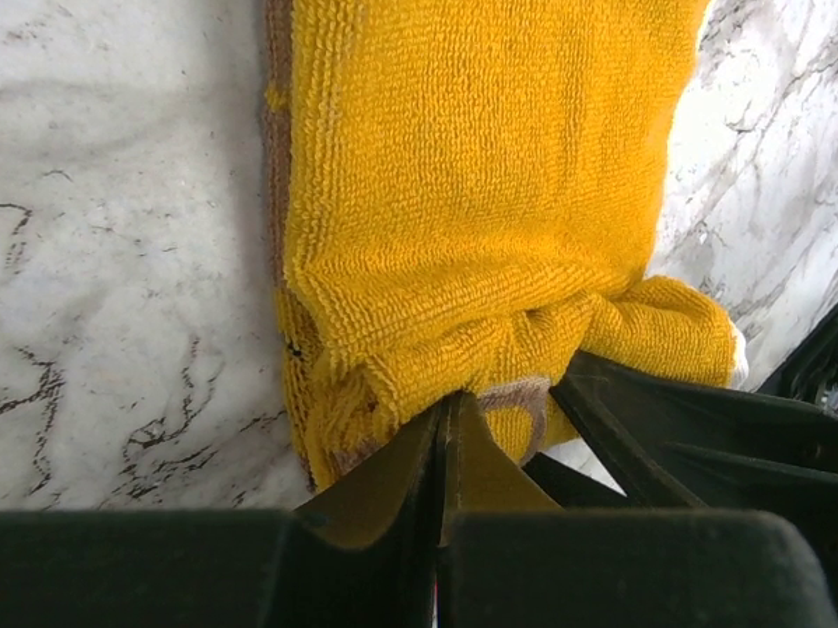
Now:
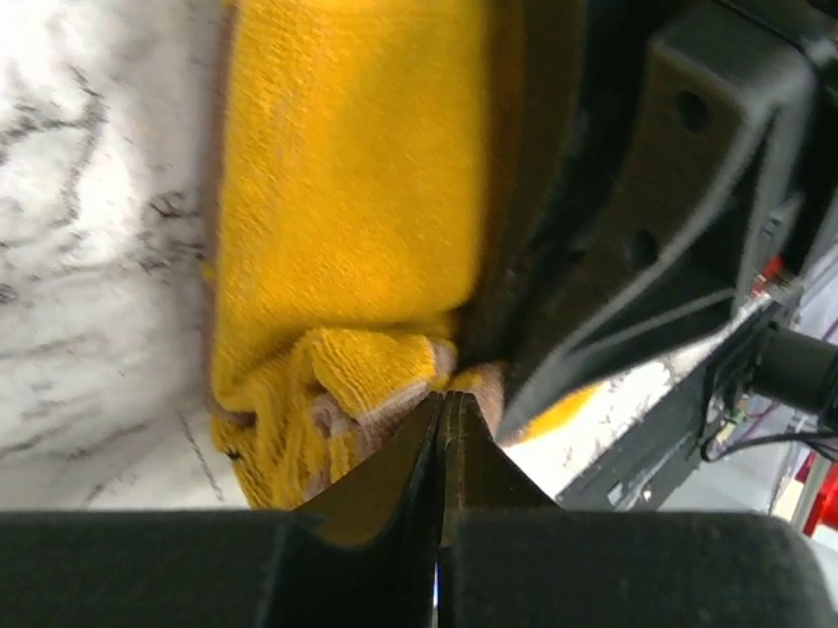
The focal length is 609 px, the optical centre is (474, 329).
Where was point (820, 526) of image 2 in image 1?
out of view
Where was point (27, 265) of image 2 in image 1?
hidden
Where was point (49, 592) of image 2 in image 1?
on the gripper
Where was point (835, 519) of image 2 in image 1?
out of view
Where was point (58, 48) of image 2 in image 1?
out of view
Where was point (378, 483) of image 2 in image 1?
on the gripper
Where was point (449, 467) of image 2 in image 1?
on the gripper
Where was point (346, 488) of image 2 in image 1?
on the gripper
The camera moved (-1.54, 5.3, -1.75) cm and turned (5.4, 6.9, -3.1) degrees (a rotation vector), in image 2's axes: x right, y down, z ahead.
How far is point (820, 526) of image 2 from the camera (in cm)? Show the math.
Match in image 1: out of view, so can't triangulate
Depth by eye ≈ 140.5 cm
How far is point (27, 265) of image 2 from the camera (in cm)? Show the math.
Match in image 1: hidden, so can't triangulate
Depth by eye ≈ 10.9 cm
